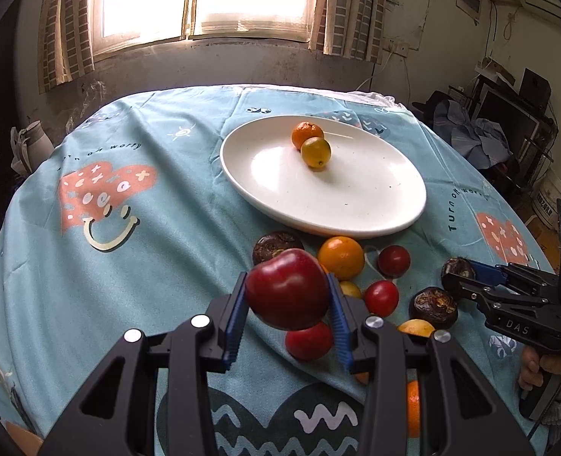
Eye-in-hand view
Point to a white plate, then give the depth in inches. (362, 220), 9.1 inches
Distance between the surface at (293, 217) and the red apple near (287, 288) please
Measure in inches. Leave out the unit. 3.8
